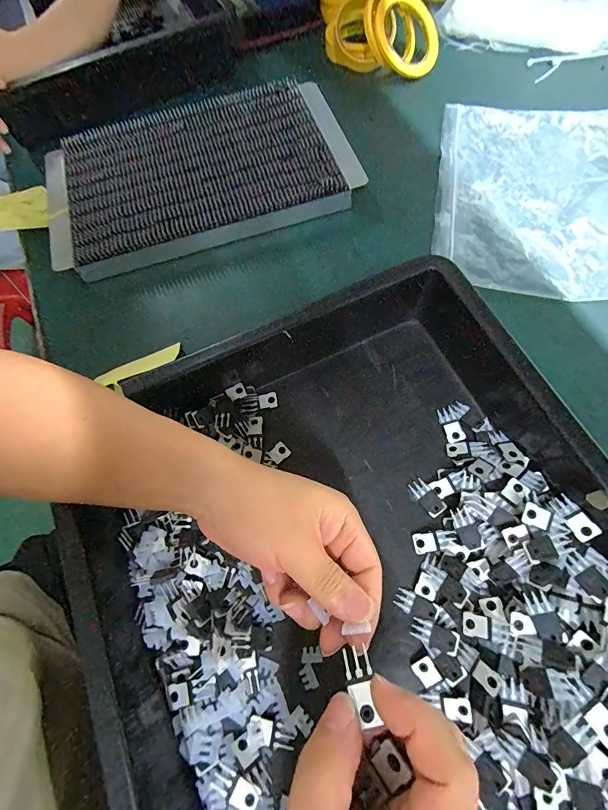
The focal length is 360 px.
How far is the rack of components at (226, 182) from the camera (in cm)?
46.2
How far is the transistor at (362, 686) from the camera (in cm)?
18.0
